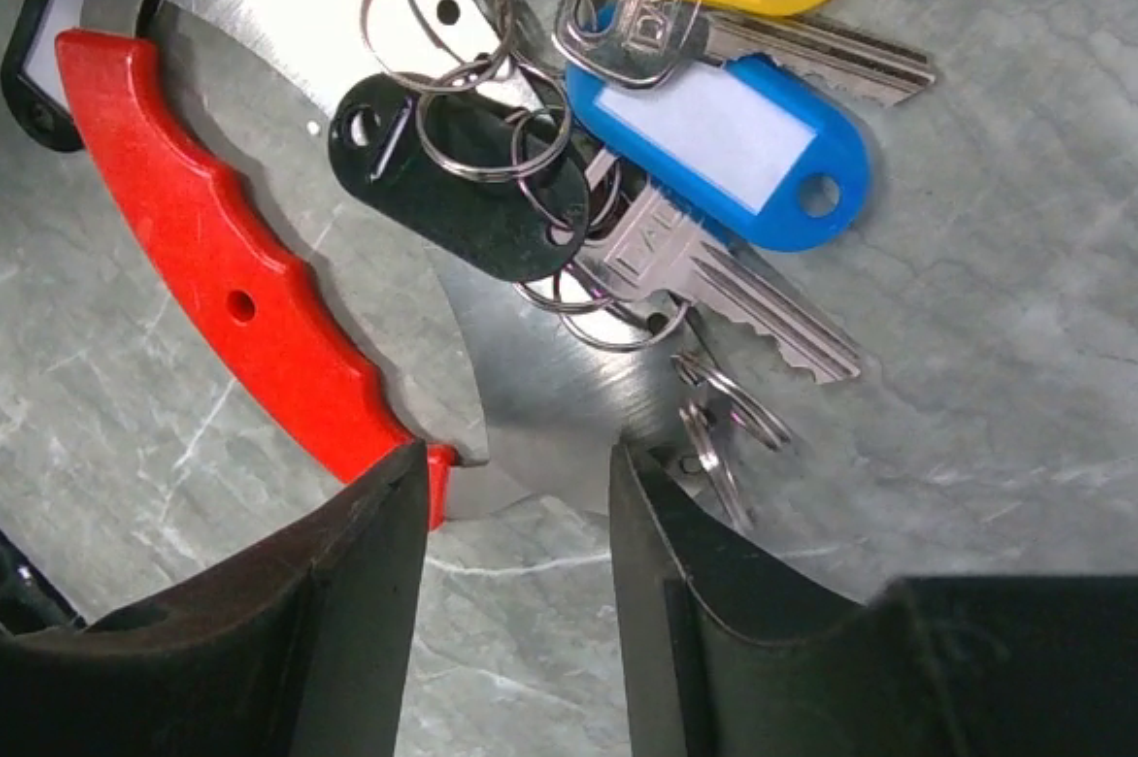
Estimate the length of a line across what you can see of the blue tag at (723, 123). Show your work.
Real span ≈ 2.3 cm
Edges: (676, 197), (766, 58)
Span in the image = √((766 − 676)² + (197 − 58)²) = 166 px
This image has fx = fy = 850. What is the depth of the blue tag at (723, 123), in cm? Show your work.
Distance from the camera = focal length × real span / span in the image = 850 × 2.3 / 166 = 11.8 cm
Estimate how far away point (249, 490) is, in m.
0.20
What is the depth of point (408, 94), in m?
0.14
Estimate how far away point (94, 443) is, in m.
0.21
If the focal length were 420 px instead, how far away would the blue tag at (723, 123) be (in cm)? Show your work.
Distance from the camera = focal length × real span / span in the image = 420 × 2.3 / 166 = 5.8 cm
